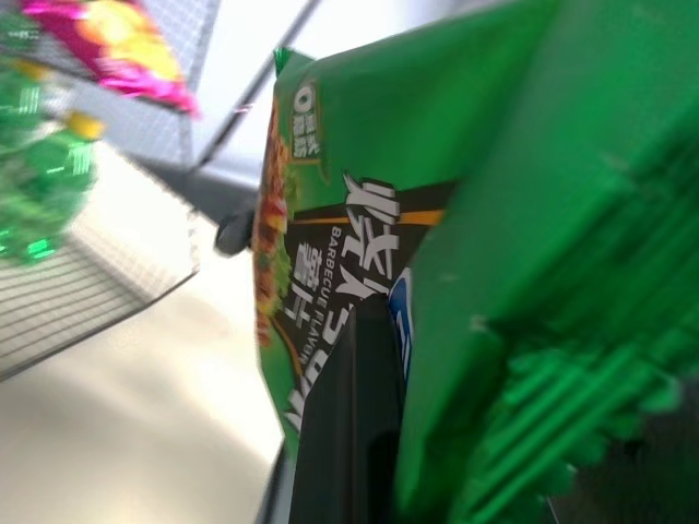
Who's farther from the camera here, the spot at <383, 251> or the spot at <382, 431>?
The farther one is the spot at <383, 251>.
Depth comparison between the spot at <312, 292> and the spot at <504, 323>: which is farther?
That would be the spot at <312, 292>.
What is the distance between the camera and the spot at <120, 275>? [cm]
50.3 cm.
how far away is the bag near <513, 218> from the camera in this shot
[cm]
7.1 cm.
How far is the spot at <566, 20> from me, looking through this camera? [cm]
It's 6.6 cm away.
How far is the bag near <513, 218> located from the spot at <312, 292>? [cm]
I get 7.6 cm.
Would you say the spot at <565, 239> lies more than 4 cm from where the camera is?
Yes.
